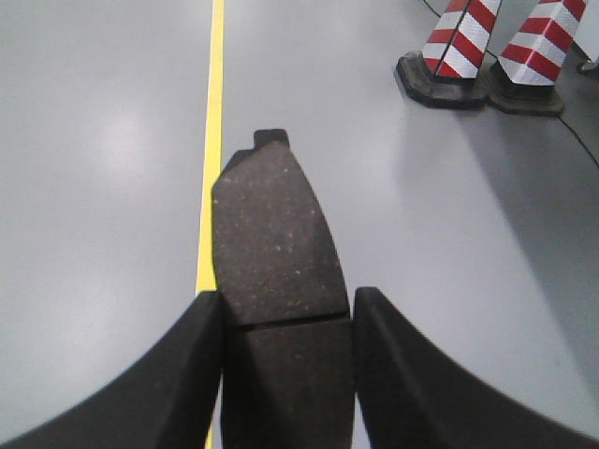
(1) How far into the scene is the spot at (424, 242), counting from the camera, in cm?
Solution: 145
(2) How far into the scene is the spot at (129, 65), counting from the camera, in cm?
Solution: 185
(3) How far into the scene is the spot at (290, 27), counting from the camera, in cm?
Solution: 225
(4) How far into the scene is the spot at (493, 75), counting from the camera, in cm?
Solution: 213
(5) How far into the scene is the spot at (173, 210), counting from the camera, in cm?
Solution: 139
(6) How far into the scene is the spot at (285, 188), counting from the camera, in cm?
Solution: 13
(7) Tell me the distance from the viewpoint to the spot at (509, 384). (Unit: cm)
Solution: 117
